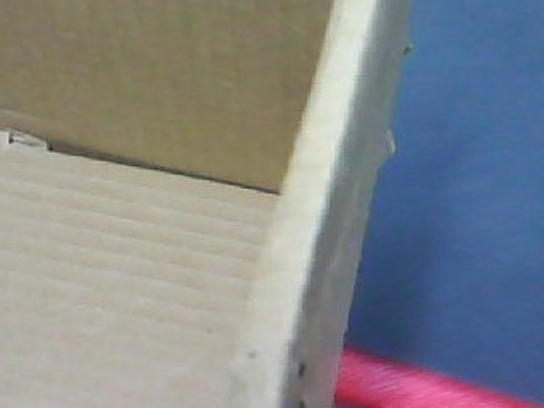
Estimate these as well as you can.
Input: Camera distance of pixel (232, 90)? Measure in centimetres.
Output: 28.7 cm from the camera.
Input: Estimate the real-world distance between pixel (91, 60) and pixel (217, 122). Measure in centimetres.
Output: They're about 4.8 cm apart.
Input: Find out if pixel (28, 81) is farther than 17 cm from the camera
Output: Yes
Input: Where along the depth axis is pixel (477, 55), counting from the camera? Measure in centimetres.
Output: The depth is 58.6 cm.
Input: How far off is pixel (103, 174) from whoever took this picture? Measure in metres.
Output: It's 0.335 m away.
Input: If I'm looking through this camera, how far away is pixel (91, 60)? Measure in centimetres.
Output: That's 29.5 cm.
